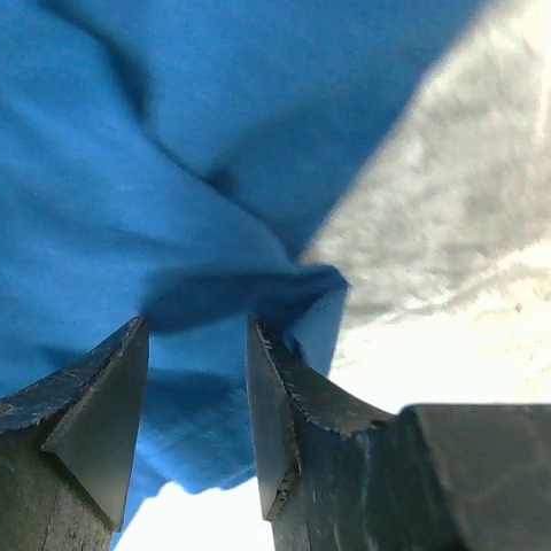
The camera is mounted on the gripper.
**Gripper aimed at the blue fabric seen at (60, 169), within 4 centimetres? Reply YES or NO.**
NO.

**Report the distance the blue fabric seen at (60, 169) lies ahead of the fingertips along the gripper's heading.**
36 millimetres.

